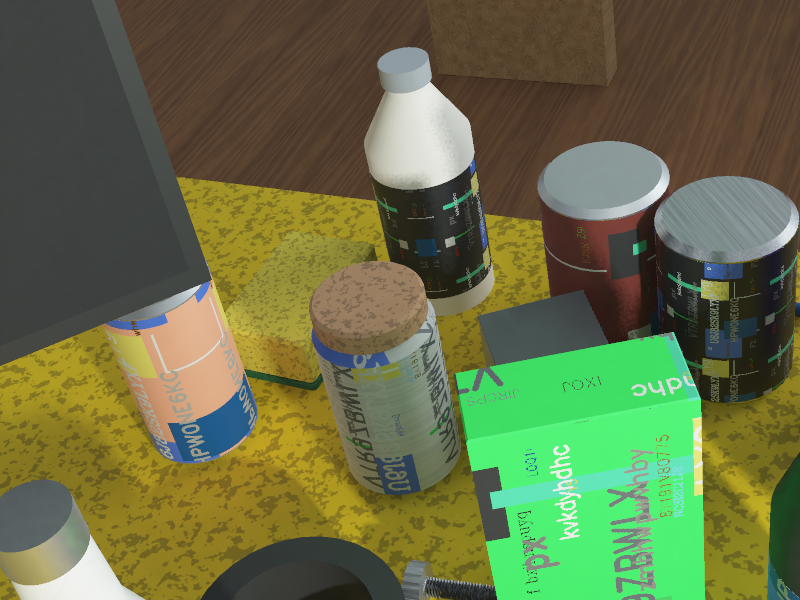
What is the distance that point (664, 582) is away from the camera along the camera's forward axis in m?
0.514

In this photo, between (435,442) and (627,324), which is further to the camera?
(627,324)

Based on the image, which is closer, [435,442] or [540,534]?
[540,534]

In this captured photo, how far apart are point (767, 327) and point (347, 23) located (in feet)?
7.030

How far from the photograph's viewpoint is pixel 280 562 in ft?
1.959

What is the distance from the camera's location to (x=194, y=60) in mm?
2670

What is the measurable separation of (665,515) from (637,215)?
8.84 inches

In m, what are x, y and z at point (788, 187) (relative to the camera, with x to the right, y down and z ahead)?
(0.627, -0.181, 1.976)

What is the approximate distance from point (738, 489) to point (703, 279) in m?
0.113

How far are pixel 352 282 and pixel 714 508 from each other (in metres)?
0.222

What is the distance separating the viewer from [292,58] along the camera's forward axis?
2600 mm

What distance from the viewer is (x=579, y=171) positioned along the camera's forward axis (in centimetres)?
69.6

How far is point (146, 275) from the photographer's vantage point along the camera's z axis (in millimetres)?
591

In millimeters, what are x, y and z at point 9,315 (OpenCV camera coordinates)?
(-182, 7, 572)

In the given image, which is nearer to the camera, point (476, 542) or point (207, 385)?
point (476, 542)

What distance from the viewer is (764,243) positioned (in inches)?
24.44

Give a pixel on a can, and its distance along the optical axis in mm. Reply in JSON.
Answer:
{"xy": [605, 232], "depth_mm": 671}

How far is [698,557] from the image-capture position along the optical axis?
0.505 metres
